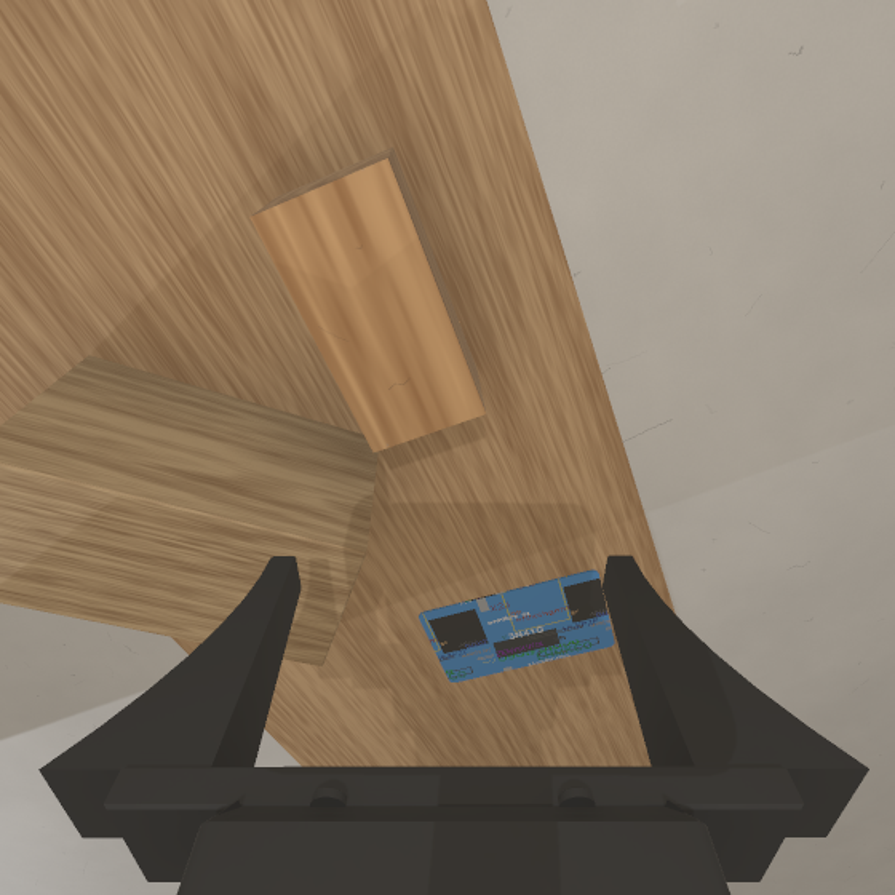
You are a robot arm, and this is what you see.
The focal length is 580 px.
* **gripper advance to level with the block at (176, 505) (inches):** 1.0
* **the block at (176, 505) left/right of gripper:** left
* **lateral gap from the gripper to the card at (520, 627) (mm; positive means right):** +34
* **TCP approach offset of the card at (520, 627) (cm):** 9.5
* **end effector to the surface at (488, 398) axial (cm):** 9.4
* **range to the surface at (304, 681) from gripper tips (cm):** 19.8
